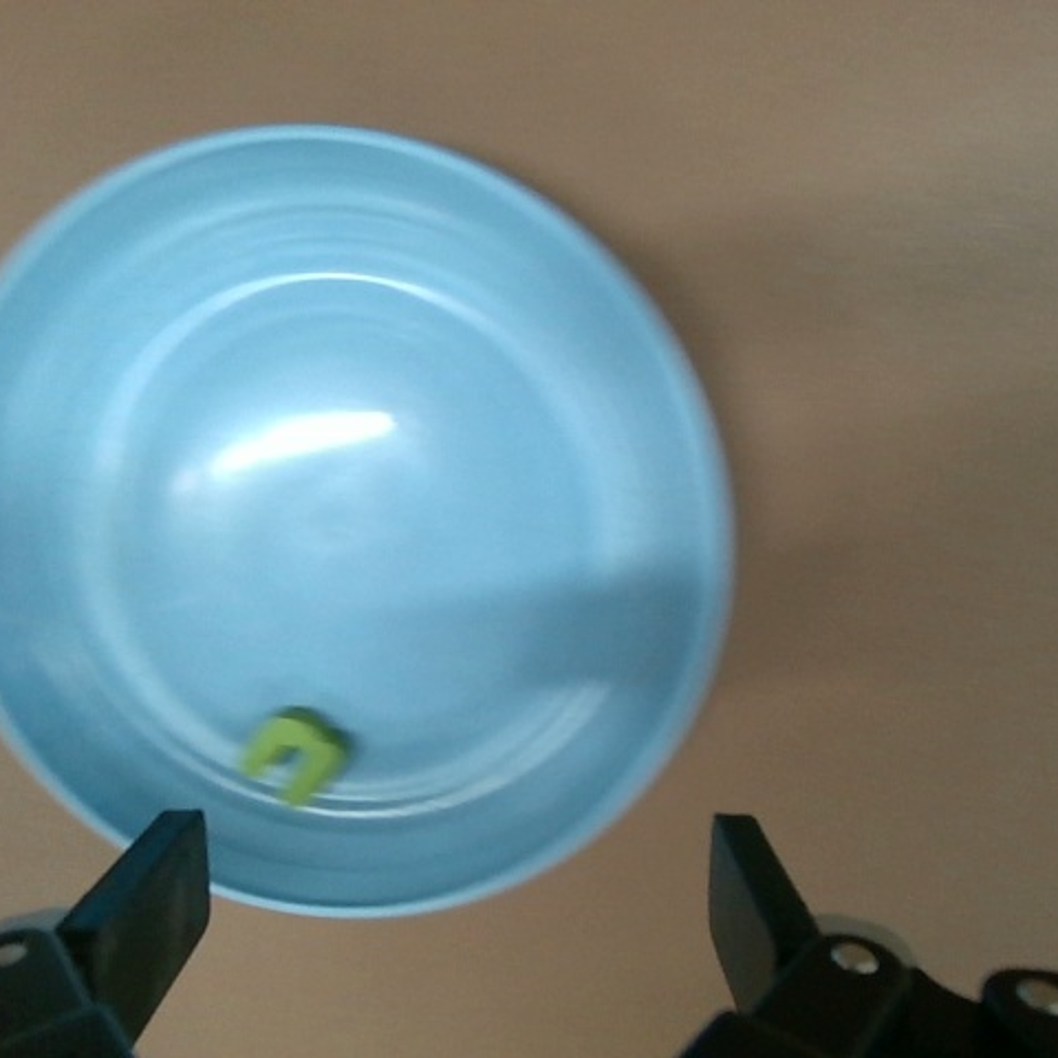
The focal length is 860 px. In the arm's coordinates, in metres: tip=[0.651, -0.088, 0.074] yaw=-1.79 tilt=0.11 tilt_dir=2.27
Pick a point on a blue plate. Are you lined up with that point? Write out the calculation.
Blue plate: at (329, 397)
Going straight down, the gripper lands at: (492, 717)
Gap right in the image ≈ -0.040 m
Gap up in the image ≈ 0.087 m
Image right, in the arm's axes = (cos(yaw), sin(yaw)) = (cos(-1.79), sin(-1.79)) = (-0.217, -0.976)
Image up, in the arm's axes = (-sin(yaw), cos(yaw)) = (0.976, -0.217)
Move = gap right * image right + gap up * image up = -0.040 * (-0.217, -0.976) + 0.087 * (0.976, -0.217) = (0.094, 0.020) m
Target = tip + move = (0.651, -0.088) + (0.094, 0.020) = (0.745, -0.068) m
Length of the move = sqrt(0.094^2 + 0.020^2) = 0.096 m
Lined up (within 0.02 m)? 0.096 >= 0.02, so no
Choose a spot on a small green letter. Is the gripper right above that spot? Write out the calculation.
Small green letter: at (289, 746)
Going straight down, the gripper lands at: (492, 717)
Gap right in the image ≈ -0.057 m
Gap up in the image ≈ -0.009 m
Image right, in the arm's axes = (cos(yaw), sin(yaw)) = (cos(-1.79), sin(-1.79)) = (-0.217, -0.976)
Image up, in the arm's axes = (-sin(yaw), cos(yaw)) = (0.976, -0.217)
Move = gap right * image right + gap up * image up = -0.057 * (-0.217, -0.976) + (-0.009) * (0.976, -0.217) = (0.004, 0.058) m
Target = tip + move = (0.651, -0.088) + (0.004, 0.058) = (0.655, -0.030) m
Length of the move = sqrt(0.004^2 + 0.058^2) = 0.058 m
Lined up (within 0.02 m)? 0.058 >= 0.02, so no
